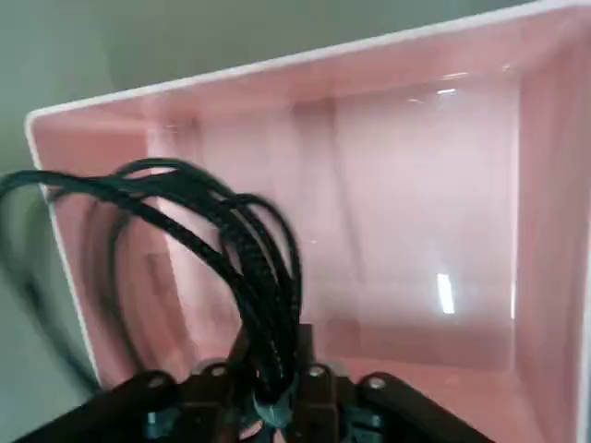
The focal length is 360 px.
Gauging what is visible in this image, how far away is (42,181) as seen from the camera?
0.16 meters

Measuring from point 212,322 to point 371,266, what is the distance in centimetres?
17.4

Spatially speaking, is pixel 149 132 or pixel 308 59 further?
pixel 149 132

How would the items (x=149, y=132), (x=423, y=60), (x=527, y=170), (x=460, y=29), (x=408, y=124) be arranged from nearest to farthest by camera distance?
(x=460, y=29)
(x=423, y=60)
(x=527, y=170)
(x=408, y=124)
(x=149, y=132)

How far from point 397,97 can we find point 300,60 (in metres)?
0.11

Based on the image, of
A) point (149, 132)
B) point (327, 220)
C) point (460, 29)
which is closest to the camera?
point (460, 29)

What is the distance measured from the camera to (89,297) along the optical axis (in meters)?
0.28

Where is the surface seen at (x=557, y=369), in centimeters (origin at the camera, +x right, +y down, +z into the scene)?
(13.8, 7.6, 18.9)

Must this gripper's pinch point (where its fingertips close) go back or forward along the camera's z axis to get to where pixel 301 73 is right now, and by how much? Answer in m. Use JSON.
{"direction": "forward", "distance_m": 0.036}

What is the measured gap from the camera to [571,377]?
6.75 inches

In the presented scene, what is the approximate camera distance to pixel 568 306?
0.568ft

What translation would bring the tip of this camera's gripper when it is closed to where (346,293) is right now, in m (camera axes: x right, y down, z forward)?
(0.050, 0.005, 0.147)

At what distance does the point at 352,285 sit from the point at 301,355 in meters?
0.18

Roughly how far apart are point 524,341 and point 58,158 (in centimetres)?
35.4

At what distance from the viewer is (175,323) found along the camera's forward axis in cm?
36.7

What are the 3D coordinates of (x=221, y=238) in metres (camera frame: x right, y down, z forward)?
(-0.043, 0.007, 0.203)

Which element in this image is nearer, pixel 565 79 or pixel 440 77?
pixel 565 79

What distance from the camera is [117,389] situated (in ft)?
0.33

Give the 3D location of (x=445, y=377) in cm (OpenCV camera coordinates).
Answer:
(11.9, 12.1, 28.5)

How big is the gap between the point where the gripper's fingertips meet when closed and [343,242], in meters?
0.15

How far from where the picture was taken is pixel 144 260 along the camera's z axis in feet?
1.09

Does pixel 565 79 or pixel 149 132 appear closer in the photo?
pixel 565 79

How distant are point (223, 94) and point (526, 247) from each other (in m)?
0.22

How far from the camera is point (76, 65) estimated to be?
0.34 m

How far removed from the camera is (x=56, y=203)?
25.8 centimetres

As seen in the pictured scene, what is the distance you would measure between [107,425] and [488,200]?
9.89 inches

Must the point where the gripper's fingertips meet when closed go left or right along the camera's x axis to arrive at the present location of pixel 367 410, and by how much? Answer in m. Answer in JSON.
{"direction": "right", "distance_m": 0.028}
